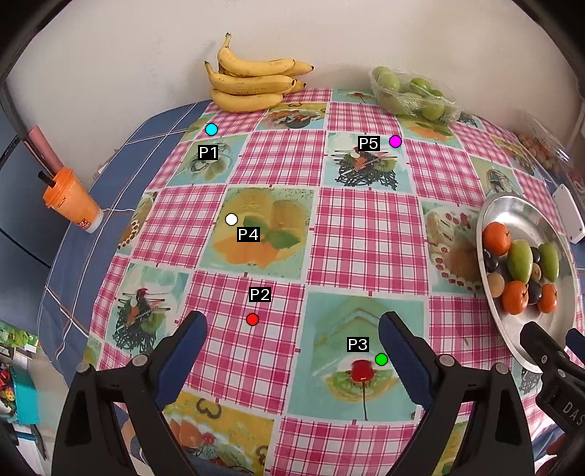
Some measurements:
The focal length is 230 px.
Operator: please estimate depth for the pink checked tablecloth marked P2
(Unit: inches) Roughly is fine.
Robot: 8
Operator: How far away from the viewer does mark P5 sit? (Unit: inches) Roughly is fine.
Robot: 11
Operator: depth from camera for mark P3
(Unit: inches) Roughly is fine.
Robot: 7
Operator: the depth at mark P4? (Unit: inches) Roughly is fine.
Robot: 10
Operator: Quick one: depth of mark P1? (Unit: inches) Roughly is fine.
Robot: 15
